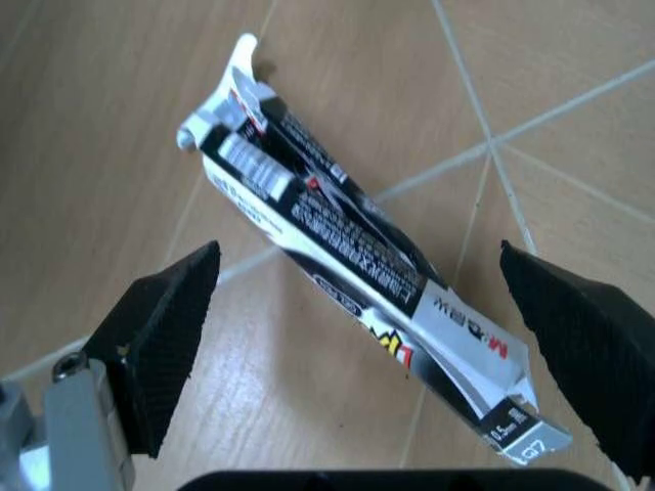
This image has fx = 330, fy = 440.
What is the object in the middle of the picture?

It is a crushed, narrow black and white cardboard box with printed text.

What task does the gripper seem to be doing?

It seems to be about to pick up a piece of discarded packaging from the surface below.

Given the spot at pixel (226,431) and the wrapper @ (348,246), return the one closer to the camera.

the wrapper @ (348,246)

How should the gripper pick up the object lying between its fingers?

Pinch it gently across its narrow middle.

